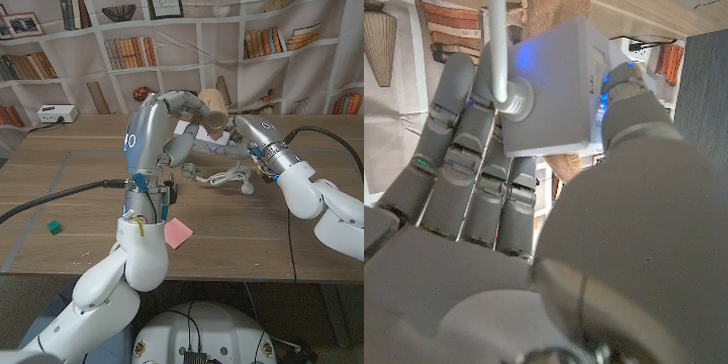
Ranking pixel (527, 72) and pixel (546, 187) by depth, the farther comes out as pixel (546, 187).
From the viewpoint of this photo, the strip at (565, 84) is 110 millimetres away.
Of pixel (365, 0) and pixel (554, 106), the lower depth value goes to pixel (554, 106).
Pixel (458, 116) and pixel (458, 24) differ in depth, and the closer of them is pixel (458, 116).
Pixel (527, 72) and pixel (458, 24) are 508 millimetres apart.
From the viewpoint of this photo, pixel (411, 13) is 440 millimetres away.
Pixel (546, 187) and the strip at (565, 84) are 669 millimetres apart.
